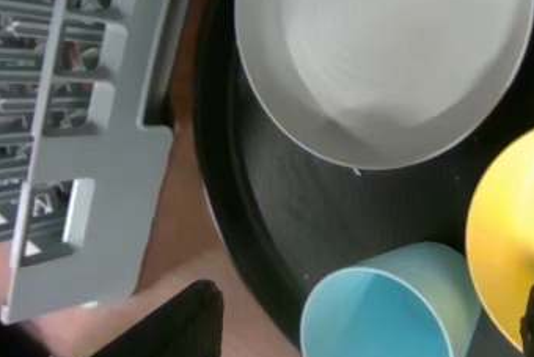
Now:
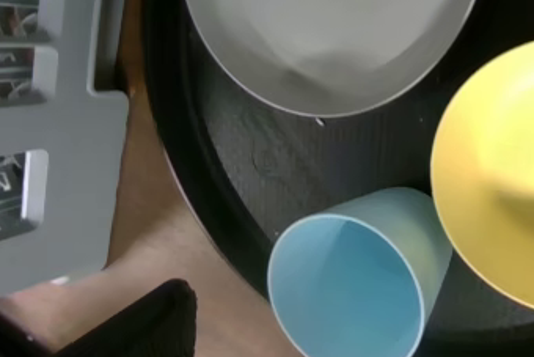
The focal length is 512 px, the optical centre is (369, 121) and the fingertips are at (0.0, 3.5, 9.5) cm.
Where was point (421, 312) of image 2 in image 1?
out of view
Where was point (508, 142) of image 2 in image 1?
out of view
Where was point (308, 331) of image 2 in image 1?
out of view
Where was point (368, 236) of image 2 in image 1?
[400, 291]
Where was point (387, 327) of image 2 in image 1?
out of view
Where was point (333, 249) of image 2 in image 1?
[365, 301]
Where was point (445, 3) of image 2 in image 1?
[487, 68]
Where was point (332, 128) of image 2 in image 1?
[369, 179]
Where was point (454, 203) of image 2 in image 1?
[487, 263]
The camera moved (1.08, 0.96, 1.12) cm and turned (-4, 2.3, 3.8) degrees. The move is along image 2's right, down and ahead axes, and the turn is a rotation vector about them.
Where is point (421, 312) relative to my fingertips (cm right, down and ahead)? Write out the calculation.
In image 1: out of view, so can't triangulate
Depth by eye ≈ 20.6 cm
Right of the camera = (x - centre x) × depth / focal length = (421 - 369) × 20.6 / 512 = 2.1 cm
Down from the camera = (y - centre y) × depth / focal length = (312 - 121) × 20.6 / 512 = 7.7 cm
From the fingertips = (right, down, depth) - fingertips = (2.1, 7.7, 20.6) - (0.0, 3.5, 9.5) = (2.1, 4.2, 11.1) cm
Between the fingers? no
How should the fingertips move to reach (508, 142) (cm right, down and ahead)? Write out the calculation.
In image 1: out of view, so can't triangulate
Depth by eye ≈ 25.9 cm
Right of the camera = (x - centre x) × depth / focal length = (508 - 369) × 25.9 / 512 = 7.0 cm
Down from the camera = (y - centre y) × depth / focal length = (142 - 121) × 25.9 / 512 = 1.1 cm
From the fingertips = (right, down, depth) - fingertips = (7.0, 1.1, 25.9) - (0.0, 3.5, 9.5) = (7.0, -2.4, 16.4) cm
Between the fingers? no
